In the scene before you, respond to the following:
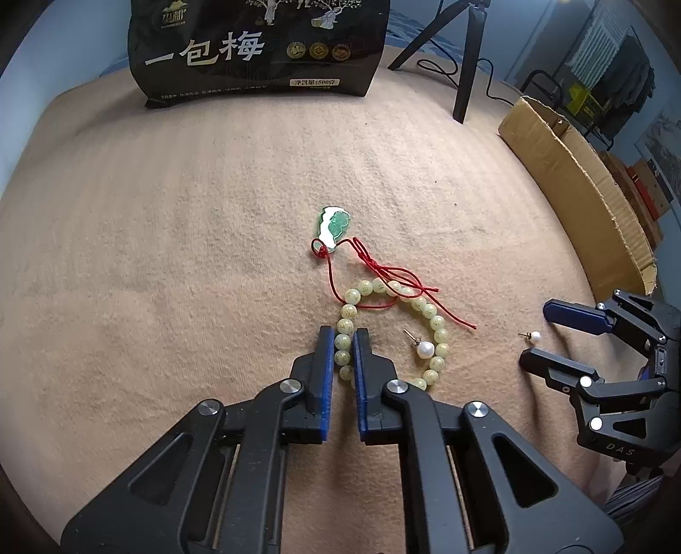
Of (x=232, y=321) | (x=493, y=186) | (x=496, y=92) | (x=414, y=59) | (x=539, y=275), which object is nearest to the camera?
(x=232, y=321)

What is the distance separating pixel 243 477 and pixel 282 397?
1.25 inches

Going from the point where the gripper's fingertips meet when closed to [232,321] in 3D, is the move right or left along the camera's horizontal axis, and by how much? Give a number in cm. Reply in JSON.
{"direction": "left", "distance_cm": 5.0}

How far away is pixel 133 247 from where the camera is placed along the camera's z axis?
11.4 cm

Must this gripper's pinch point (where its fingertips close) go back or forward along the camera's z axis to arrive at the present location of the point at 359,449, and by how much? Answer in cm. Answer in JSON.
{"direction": "back", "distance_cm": 3.4}

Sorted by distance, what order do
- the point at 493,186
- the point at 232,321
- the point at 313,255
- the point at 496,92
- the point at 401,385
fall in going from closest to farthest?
the point at 401,385 → the point at 232,321 → the point at 313,255 → the point at 493,186 → the point at 496,92

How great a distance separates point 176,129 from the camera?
0.518 ft

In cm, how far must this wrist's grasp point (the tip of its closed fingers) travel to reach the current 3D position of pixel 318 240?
5.1

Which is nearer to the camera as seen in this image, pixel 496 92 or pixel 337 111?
pixel 337 111

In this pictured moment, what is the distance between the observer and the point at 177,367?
0.316 ft

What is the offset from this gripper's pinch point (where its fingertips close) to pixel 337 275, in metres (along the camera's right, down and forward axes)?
(-0.002, -0.032, 0.001)

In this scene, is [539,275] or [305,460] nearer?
[305,460]

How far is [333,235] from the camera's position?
137mm

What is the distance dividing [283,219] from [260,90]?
0.497ft

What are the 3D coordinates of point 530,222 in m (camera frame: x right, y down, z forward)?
(0.167, -0.041, 0.186)

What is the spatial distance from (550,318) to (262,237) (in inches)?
7.88

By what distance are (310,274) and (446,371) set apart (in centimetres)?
8.6

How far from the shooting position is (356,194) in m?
0.156

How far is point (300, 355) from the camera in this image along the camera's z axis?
0.111 metres

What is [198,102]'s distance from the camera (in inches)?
6.97

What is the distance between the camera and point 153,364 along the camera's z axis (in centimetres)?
9.3

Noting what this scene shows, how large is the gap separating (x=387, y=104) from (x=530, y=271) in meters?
0.199

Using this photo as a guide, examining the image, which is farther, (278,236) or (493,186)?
(493,186)

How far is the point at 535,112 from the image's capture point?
0.182m

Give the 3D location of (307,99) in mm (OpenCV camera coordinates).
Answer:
(-30, -150, 197)

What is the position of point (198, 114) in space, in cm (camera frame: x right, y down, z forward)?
(-12.1, -13.0, 16.9)

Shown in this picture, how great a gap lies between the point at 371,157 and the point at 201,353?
162 mm
